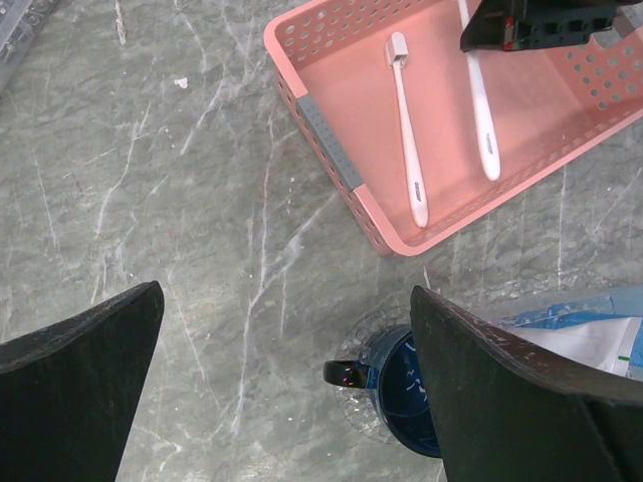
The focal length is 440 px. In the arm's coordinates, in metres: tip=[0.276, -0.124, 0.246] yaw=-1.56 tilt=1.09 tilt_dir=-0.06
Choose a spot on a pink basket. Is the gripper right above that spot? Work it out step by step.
Pink basket: pixel (568, 94)
Where the gripper would land: (259, 317)
Error right in the image ≈ 0.306 m
Error up in the image ≈ 0.227 m
Image right, in the arm's axes = (cos(yaw), sin(yaw)) = (cos(-1.56), sin(-1.56)) = (0.011, -1.000)
Image up, in the arm's axes = (-sin(yaw), cos(yaw)) = (1.000, 0.011)
Move = error right * image right + error up * image up = 0.306 * (0.011, -1.000) + 0.227 * (1.000, 0.011) = (0.230, -0.304) m
Target = tip + move = (0.276, -0.124) + (0.230, -0.304) = (0.506, -0.428) m
Length of the move = sqrt(0.230^2 + (-0.304)^2) = 0.381 m
Lined up (within 0.02 m)? 0.381 >= 0.02, so no
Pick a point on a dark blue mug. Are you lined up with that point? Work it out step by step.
Dark blue mug: pixel (352, 376)
Where the gripper would land: (259, 317)
Error right in the image ≈ 0.062 m
Error up in the image ≈ -0.042 m
Image right, in the arm's axes = (cos(yaw), sin(yaw)) = (cos(-1.56), sin(-1.56)) = (0.011, -1.000)
Image up, in the arm's axes = (-sin(yaw), cos(yaw)) = (1.000, 0.011)
Move = error right * image right + error up * image up = 0.062 * (0.011, -1.000) + (-0.042) * (1.000, 0.011) = (-0.041, -0.062) m
Target = tip + move = (0.276, -0.124) + (-0.041, -0.062) = (0.235, -0.186) m
Length of the move = sqrt((-0.041)^2 + (-0.062)^2) = 0.074 m
Lined up (within 0.02 m)? 0.074 >= 0.02, so no
